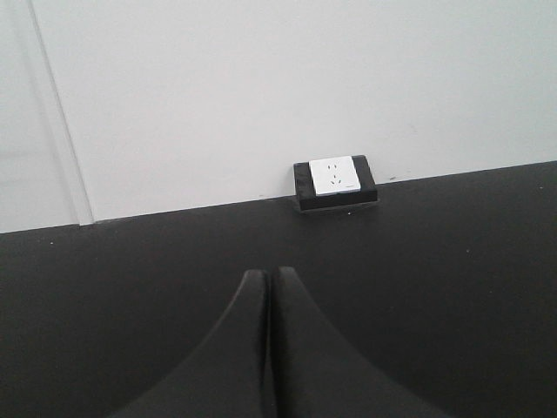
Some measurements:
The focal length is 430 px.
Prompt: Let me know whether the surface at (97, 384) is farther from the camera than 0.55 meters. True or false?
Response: false

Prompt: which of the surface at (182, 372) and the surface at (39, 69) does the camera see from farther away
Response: the surface at (39, 69)

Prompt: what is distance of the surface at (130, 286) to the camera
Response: 0.607 meters

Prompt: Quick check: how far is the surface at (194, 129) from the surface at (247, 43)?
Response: 0.188 meters

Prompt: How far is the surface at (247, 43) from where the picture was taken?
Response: 0.781 meters

